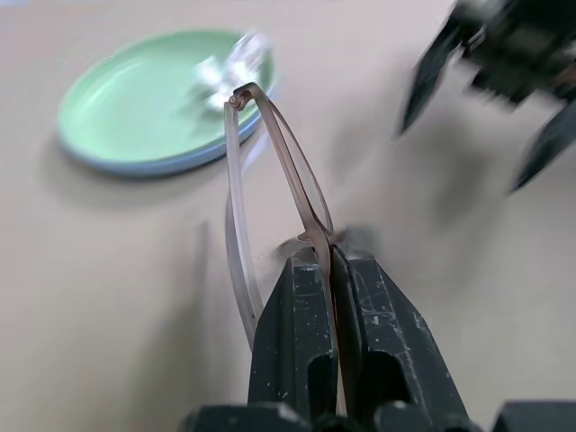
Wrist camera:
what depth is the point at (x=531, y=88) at I'd estimate 7.9in.
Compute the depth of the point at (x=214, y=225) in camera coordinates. I'd estimate 9.3in.
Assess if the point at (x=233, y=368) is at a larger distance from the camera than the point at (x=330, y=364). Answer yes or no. yes
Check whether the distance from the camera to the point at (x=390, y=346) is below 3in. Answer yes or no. yes
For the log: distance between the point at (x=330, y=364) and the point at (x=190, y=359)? approx 5.7in
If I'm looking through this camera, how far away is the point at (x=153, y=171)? Roughly 10.2in.
